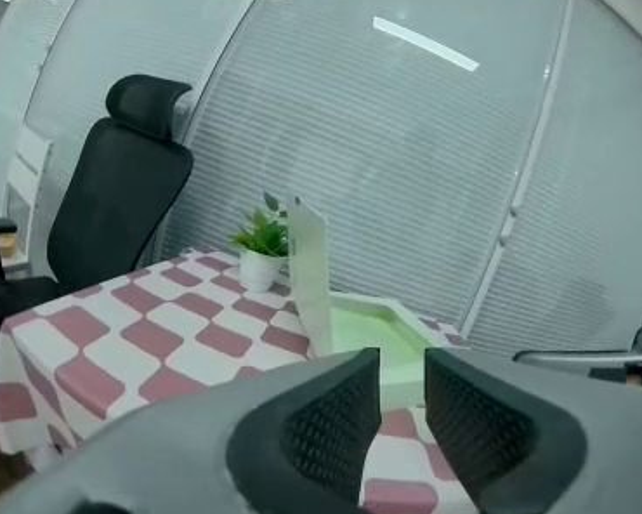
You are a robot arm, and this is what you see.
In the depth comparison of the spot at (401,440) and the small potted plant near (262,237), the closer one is the spot at (401,440).
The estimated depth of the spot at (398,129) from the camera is 71.7 centimetres.
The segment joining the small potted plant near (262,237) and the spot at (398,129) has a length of 50.6 centimetres.
